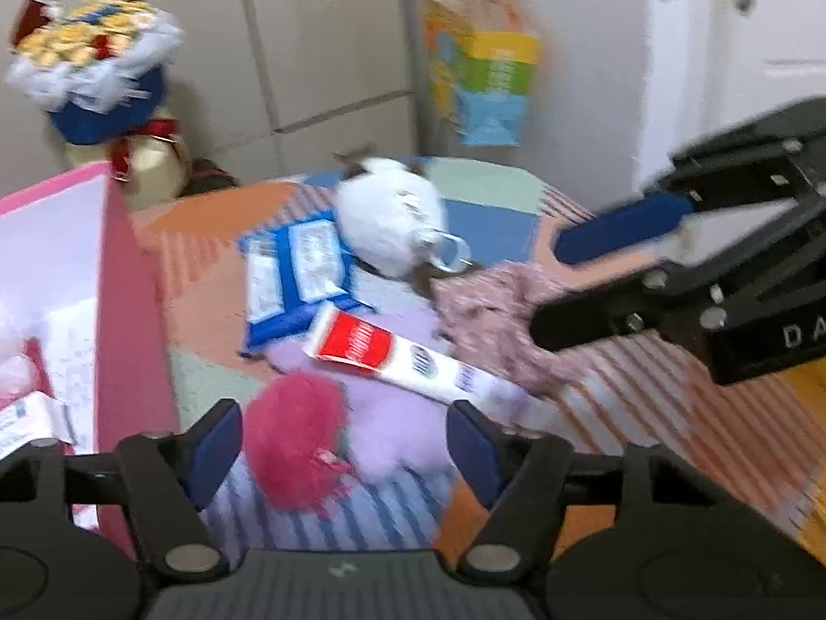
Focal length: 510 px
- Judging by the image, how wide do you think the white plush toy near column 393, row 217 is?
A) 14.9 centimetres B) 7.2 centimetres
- B
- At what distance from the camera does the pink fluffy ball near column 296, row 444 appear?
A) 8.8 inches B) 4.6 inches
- A
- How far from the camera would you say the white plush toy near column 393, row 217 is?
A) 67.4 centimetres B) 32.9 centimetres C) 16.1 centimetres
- B
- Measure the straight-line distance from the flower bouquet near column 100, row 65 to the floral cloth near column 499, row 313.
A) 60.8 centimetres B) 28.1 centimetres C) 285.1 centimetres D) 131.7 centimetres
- A
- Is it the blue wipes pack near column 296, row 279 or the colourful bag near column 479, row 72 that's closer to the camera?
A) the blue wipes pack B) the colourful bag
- A
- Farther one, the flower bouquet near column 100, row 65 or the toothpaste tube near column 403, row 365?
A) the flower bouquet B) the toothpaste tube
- A
